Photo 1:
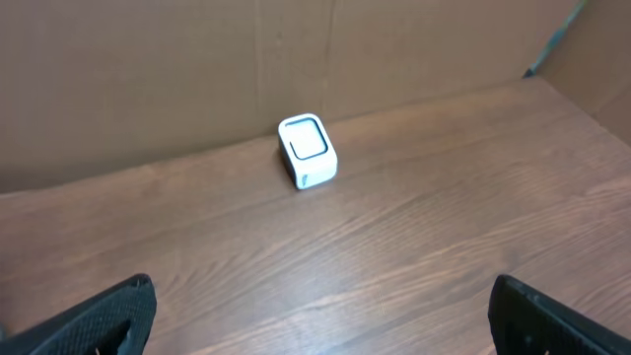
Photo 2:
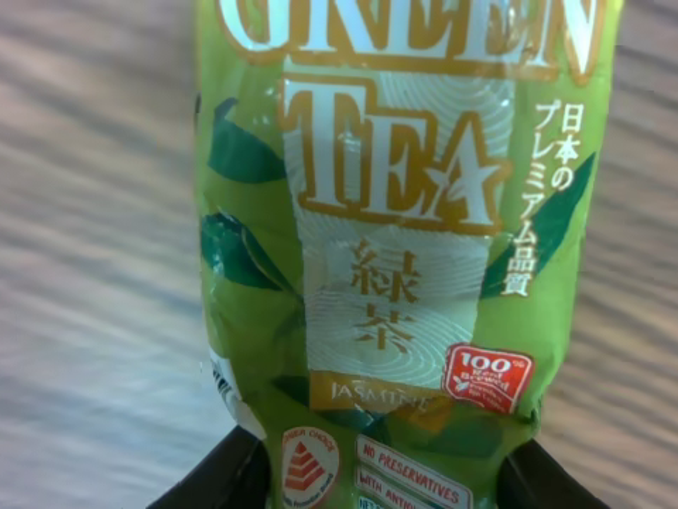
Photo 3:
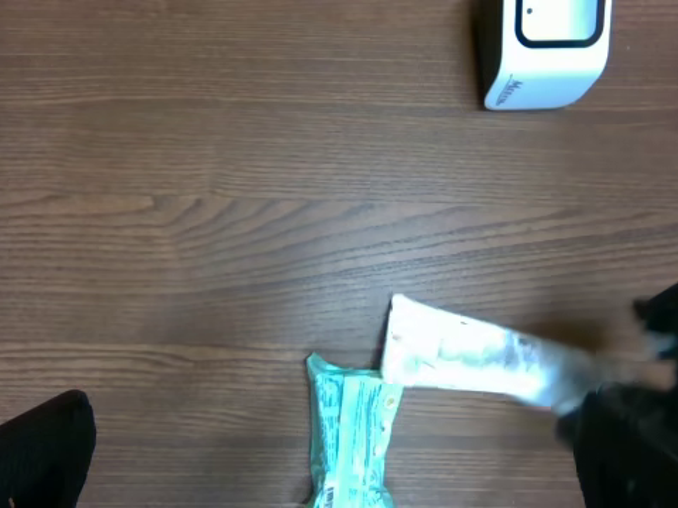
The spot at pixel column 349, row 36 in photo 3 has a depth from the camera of 16.6in.
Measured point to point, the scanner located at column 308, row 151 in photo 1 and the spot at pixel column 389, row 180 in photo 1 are 7.6in apart.
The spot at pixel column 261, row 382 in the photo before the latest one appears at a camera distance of 2.9in.
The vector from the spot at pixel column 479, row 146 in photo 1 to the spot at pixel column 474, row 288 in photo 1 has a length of 14.4in.
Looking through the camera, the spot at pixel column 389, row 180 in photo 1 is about 26.9in away.
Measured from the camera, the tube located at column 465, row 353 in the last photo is 15.0in away.
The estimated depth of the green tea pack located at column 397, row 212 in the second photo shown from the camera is 2.4in.
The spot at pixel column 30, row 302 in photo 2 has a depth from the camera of 4.2in.
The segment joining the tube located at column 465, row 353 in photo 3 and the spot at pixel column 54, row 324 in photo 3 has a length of 13.1in.
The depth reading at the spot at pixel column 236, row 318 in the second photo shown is 2.9in.
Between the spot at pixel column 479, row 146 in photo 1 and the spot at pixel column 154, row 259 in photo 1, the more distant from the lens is the spot at pixel column 479, row 146 in photo 1.
